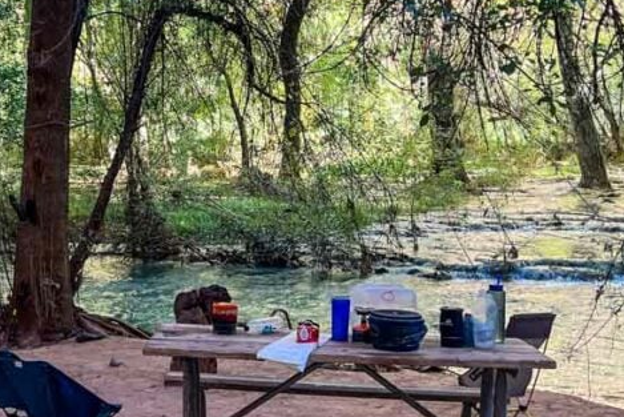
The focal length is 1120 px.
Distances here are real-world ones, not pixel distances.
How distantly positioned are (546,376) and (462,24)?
23.2 ft

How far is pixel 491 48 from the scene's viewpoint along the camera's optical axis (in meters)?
4.54

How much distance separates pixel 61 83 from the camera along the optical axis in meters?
9.29

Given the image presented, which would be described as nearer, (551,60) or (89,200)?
(551,60)

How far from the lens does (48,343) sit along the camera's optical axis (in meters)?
9.62

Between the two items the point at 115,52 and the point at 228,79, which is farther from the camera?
the point at 115,52

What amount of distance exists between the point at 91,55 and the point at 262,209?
225 centimetres

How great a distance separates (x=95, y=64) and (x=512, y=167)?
16.6 ft

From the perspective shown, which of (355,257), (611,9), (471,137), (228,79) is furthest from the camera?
(355,257)

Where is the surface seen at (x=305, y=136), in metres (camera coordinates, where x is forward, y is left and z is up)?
(8.17, 0.05, 0.52)

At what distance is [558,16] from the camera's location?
412cm

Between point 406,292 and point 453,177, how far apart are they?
3296mm

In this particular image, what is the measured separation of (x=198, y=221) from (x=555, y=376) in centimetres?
495

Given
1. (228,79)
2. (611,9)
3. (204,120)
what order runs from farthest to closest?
(204,120)
(228,79)
(611,9)

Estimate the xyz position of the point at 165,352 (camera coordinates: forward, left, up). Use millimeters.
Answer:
(4832, 638, -626)

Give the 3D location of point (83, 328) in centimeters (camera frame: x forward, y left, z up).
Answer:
(1004, 208, -109)

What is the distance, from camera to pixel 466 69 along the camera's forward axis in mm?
4499

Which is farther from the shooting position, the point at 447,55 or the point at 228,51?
the point at 228,51

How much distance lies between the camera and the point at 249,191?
32.9 feet

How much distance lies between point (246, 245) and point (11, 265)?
3958 millimetres

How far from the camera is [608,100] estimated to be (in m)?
4.53

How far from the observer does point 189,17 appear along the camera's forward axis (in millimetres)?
8996

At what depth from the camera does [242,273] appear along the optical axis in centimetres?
1651
